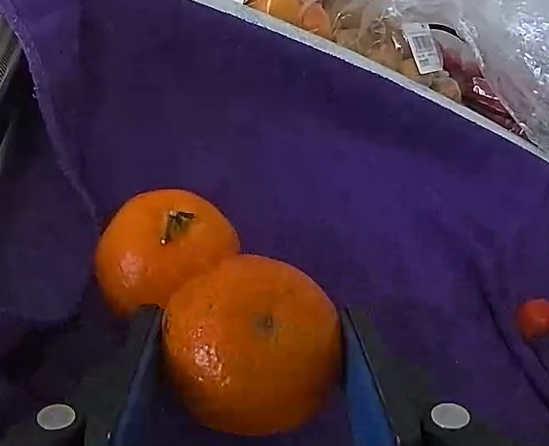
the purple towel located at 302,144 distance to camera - 24.3cm.
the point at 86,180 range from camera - 16.5cm.
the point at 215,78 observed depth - 22.8cm.
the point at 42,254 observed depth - 14.2cm.
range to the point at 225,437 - 14.1cm.
